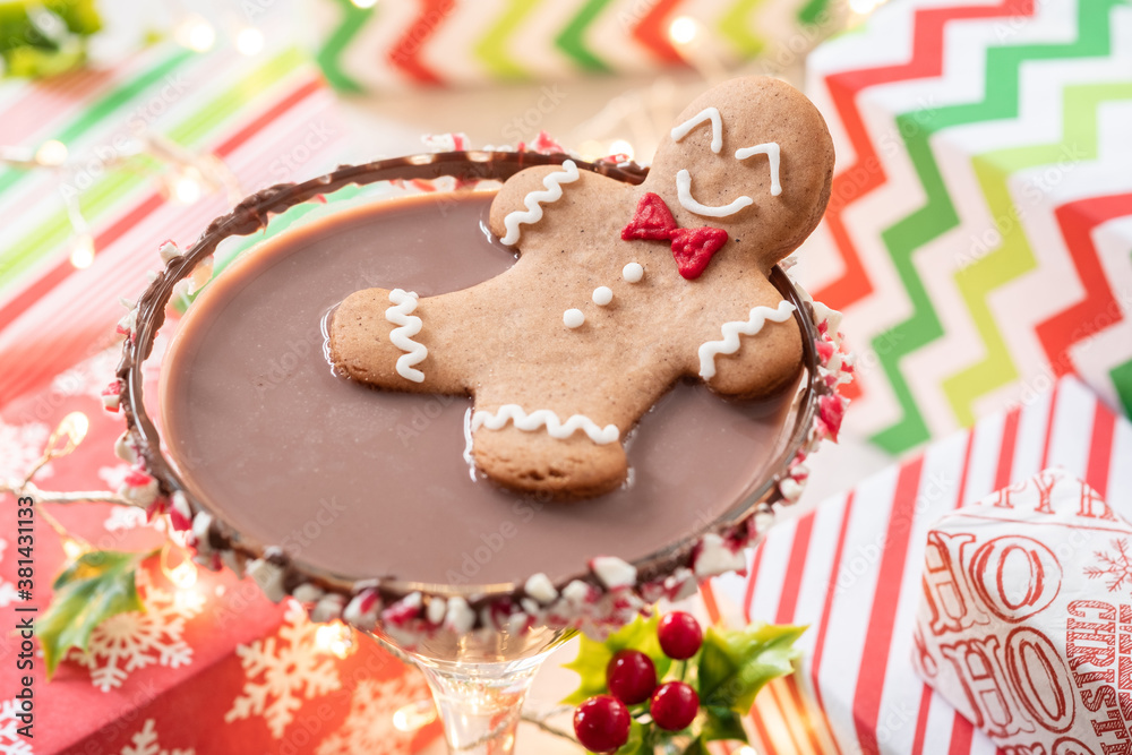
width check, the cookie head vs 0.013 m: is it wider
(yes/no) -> yes
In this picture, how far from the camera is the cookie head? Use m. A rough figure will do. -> I'd say 0.27 m.
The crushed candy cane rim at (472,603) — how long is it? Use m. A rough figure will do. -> Approximately 0.10 m.
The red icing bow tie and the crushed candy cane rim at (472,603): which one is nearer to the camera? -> The crushed candy cane rim is closer to the camera.
